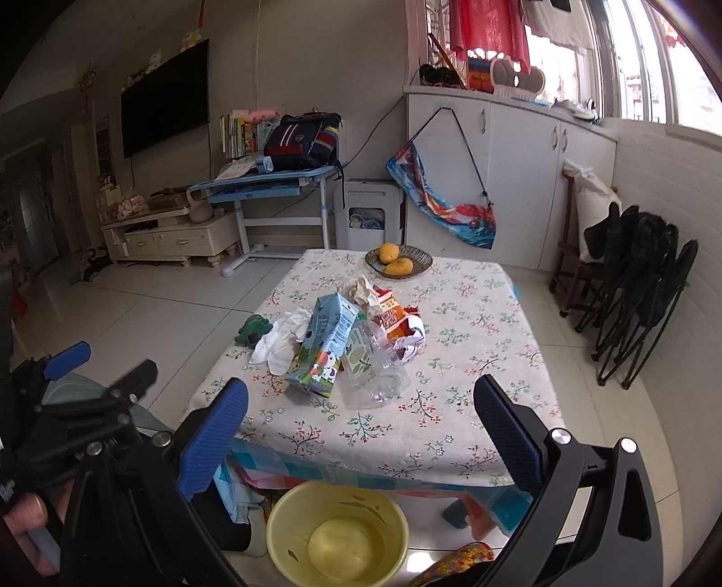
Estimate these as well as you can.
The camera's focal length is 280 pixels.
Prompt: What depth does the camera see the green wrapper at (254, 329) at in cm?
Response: about 40.3 cm

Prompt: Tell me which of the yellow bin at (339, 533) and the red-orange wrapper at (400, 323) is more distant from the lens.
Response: the yellow bin

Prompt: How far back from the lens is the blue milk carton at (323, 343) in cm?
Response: about 31.5 cm

